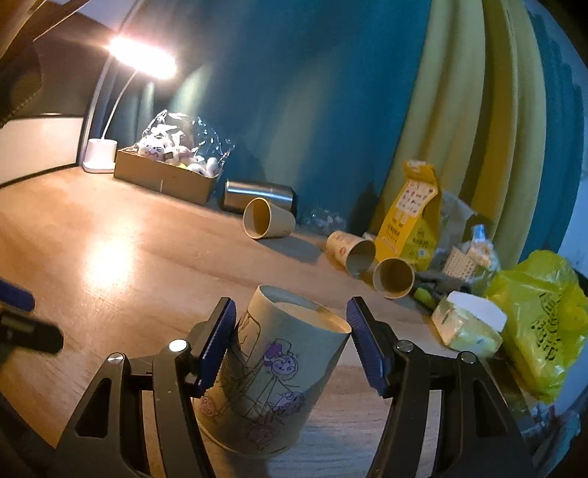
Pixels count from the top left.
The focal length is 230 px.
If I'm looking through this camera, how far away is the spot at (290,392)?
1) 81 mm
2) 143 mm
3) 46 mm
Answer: 1
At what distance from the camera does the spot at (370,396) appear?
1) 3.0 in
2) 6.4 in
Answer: 2
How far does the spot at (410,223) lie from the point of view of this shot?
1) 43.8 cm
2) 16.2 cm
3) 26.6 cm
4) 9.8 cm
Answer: 1
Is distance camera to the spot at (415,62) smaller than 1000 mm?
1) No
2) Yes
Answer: 2
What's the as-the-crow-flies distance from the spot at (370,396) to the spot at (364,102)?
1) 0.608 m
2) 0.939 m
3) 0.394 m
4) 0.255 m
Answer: 1
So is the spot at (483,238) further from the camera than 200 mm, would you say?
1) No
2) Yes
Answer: 2
